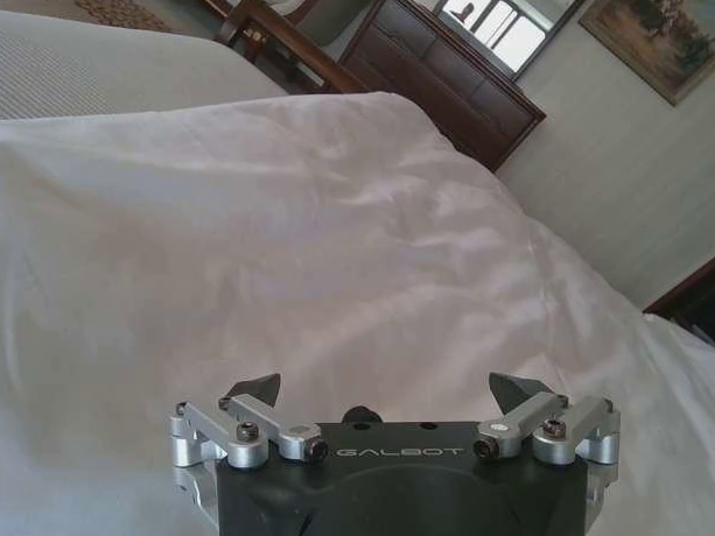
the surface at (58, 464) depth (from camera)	15.3 centimeters
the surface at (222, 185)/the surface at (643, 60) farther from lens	the surface at (643, 60)
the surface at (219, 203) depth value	31.3 centimeters
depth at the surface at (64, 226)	20.4 centimeters
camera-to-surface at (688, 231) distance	306.7 centimeters
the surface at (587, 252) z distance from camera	327.1 centimeters
